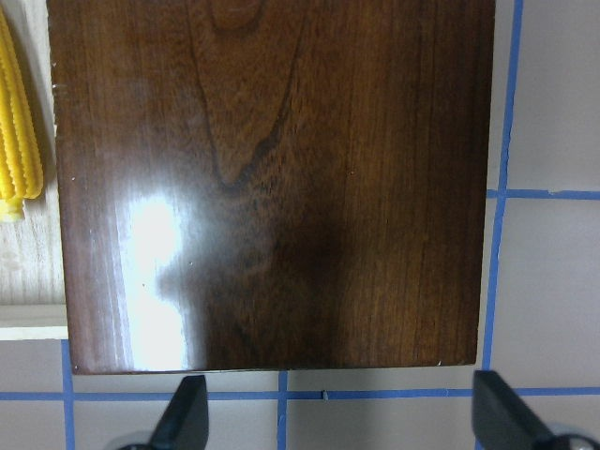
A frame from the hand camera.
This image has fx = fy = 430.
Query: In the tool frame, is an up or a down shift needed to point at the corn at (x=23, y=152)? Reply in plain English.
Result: In the tool frame, the vertical direction toward the corn at (x=23, y=152) is up.
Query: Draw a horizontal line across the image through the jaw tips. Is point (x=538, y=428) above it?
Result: No.
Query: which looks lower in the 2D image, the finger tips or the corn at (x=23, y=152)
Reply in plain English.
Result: In the 2D image, the finger tips appear lower than the corn at (x=23, y=152).
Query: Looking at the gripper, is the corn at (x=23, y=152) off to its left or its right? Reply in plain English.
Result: To grasp the corn at (x=23, y=152), the jaws have to slide left.
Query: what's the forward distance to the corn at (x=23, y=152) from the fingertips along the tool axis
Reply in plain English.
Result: The forward distance from the fingertips along the approach axis to the corn at (x=23, y=152) is 9.6 inches.
